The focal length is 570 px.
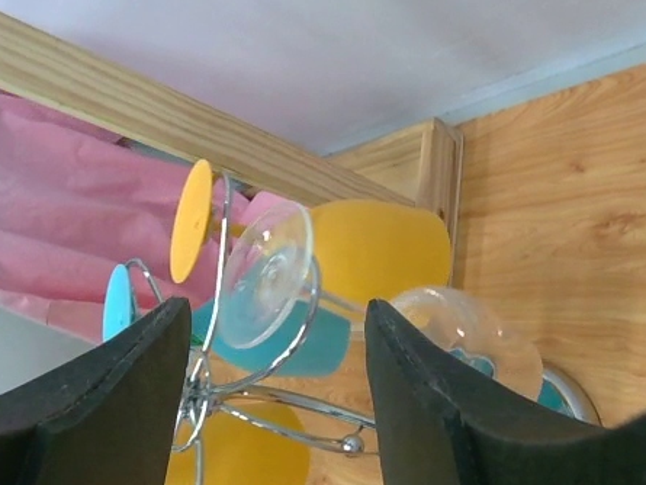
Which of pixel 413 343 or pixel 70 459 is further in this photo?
pixel 413 343

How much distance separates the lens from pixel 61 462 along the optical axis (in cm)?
7.0

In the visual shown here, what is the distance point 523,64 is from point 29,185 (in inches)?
25.06

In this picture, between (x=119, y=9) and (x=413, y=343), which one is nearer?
(x=413, y=343)

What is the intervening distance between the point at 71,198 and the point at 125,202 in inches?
3.34

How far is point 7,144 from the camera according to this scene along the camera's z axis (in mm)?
774

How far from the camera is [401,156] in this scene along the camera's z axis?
684mm

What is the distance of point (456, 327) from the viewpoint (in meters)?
0.29

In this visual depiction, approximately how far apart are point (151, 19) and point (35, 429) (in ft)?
2.06

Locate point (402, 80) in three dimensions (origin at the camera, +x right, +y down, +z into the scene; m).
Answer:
(0.091, -0.185, 0.649)

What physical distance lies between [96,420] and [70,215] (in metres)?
0.76

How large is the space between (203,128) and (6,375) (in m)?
0.68

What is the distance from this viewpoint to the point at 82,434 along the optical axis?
0.08 meters

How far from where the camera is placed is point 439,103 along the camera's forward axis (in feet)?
2.24

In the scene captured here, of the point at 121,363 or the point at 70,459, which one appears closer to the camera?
the point at 70,459

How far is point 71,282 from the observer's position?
0.69 m

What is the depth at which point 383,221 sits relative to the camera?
0.37 m

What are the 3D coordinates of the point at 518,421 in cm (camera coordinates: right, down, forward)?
(2.5, 2.3, 7.2)

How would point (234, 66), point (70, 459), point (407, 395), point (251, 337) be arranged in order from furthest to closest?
point (234, 66), point (251, 337), point (407, 395), point (70, 459)

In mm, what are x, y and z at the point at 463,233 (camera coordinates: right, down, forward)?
(150, -10, 610)

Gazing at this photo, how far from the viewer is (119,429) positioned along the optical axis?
9.2 cm

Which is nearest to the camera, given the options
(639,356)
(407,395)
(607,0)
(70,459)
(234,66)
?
(70,459)

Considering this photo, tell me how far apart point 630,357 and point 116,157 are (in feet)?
2.42
